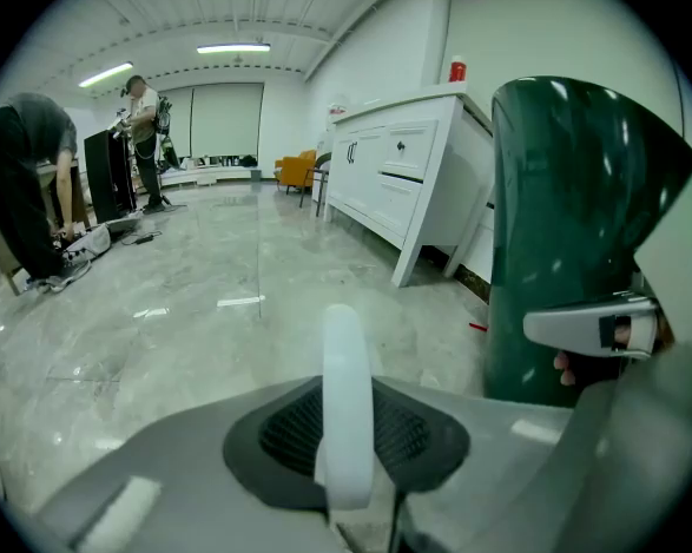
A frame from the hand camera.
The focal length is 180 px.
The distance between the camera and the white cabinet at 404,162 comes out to 0.61 m.
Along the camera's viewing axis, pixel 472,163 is 0.58 m out.
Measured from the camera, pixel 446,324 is 0.59 m away.
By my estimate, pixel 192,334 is 0.37 m from the camera.
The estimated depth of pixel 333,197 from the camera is 1.22 m.
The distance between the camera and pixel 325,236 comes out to 1.13 m.
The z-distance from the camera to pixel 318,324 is 0.50 m.
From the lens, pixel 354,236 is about 1.22 m away.
